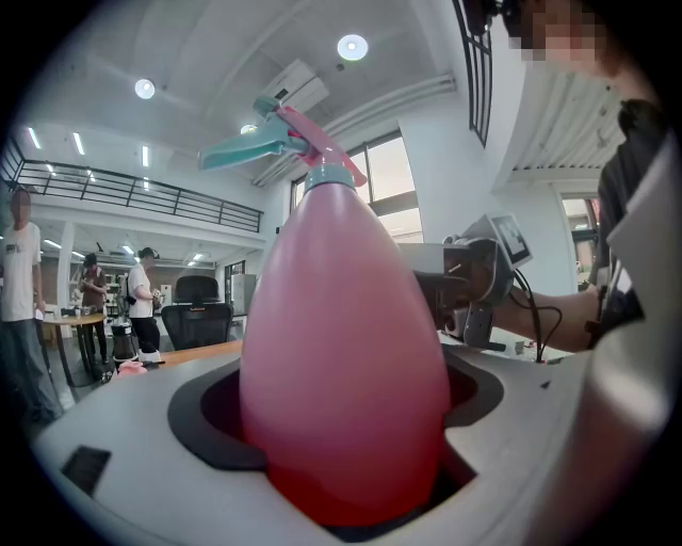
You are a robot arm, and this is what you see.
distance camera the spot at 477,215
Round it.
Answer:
The depth is 93cm.
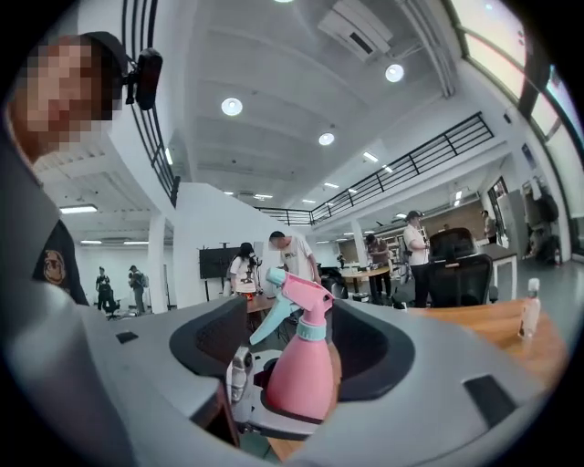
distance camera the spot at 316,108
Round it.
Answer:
The depth is 298cm.
